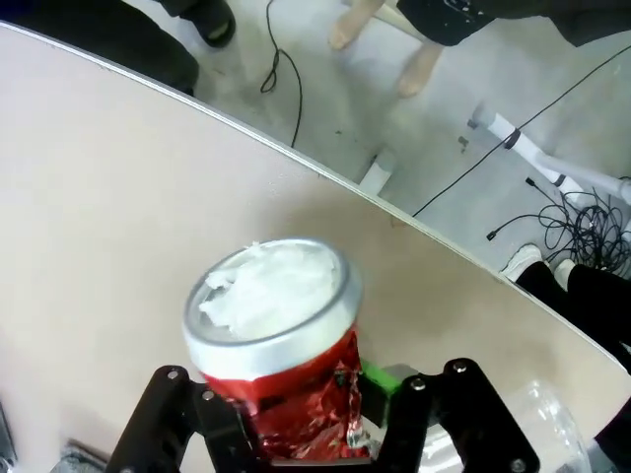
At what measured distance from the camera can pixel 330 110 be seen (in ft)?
3.080

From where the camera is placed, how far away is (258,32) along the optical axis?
869mm

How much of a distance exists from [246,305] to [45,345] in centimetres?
20.4

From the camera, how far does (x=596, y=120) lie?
0.871m

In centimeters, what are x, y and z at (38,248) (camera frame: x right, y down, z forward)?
(-16.5, 0.3, 16.6)

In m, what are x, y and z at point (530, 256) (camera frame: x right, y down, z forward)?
(0.705, 0.043, 1.021)

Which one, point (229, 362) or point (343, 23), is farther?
point (343, 23)

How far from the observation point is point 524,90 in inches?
34.19

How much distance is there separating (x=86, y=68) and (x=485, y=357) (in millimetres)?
255

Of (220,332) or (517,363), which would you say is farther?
(517,363)

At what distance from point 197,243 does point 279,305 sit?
8.0cm

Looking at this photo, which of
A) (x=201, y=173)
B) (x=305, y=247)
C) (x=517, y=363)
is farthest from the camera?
(x=517, y=363)

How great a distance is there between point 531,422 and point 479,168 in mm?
918

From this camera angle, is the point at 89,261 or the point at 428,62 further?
the point at 428,62

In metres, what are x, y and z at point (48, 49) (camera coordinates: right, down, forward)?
(-0.140, -0.102, 0.128)

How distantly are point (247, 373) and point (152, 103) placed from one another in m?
0.122

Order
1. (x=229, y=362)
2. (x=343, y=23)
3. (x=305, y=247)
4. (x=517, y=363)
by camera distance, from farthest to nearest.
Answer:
(x=343, y=23) → (x=517, y=363) → (x=305, y=247) → (x=229, y=362)

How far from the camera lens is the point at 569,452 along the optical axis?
0.208 metres

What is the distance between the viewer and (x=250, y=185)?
14.9cm

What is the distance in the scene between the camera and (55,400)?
21.3 cm

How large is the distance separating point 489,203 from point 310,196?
1014mm

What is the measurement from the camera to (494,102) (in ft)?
2.928

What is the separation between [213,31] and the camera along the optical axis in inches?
31.87
